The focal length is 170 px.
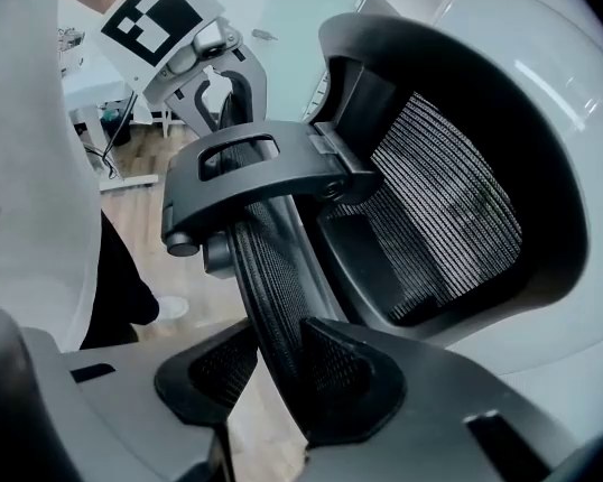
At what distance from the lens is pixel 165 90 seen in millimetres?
89

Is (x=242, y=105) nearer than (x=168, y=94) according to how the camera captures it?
No

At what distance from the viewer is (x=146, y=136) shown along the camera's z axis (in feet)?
3.10

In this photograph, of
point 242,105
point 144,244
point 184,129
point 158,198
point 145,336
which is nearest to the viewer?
point 242,105

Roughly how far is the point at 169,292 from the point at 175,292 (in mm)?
28

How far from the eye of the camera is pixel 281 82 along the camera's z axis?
131.2 cm

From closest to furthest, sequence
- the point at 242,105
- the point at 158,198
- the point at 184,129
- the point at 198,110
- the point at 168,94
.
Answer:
1. the point at 168,94
2. the point at 198,110
3. the point at 242,105
4. the point at 158,198
5. the point at 184,129

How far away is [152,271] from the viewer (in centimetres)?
65.0

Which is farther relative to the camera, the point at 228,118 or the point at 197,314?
the point at 197,314

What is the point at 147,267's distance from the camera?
643 mm

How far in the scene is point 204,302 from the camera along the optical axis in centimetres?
72.0

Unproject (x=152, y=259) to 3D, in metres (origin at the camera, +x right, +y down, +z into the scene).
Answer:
(-0.750, 0.105, 0.673)

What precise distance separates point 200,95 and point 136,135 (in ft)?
5.64

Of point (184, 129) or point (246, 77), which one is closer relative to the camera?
point (246, 77)

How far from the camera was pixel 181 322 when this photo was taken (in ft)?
2.06

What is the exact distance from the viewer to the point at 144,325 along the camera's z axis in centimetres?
52.7

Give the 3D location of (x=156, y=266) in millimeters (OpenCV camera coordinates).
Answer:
(-722, 137, 669)

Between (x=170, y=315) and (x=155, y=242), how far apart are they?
0.40 metres

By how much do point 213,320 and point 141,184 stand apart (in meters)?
0.97

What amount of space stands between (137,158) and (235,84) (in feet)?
4.65

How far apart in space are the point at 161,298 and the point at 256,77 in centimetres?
90.3

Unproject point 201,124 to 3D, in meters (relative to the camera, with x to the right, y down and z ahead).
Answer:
(-0.101, -0.120, 0.134)

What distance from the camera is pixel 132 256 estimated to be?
24.46 inches
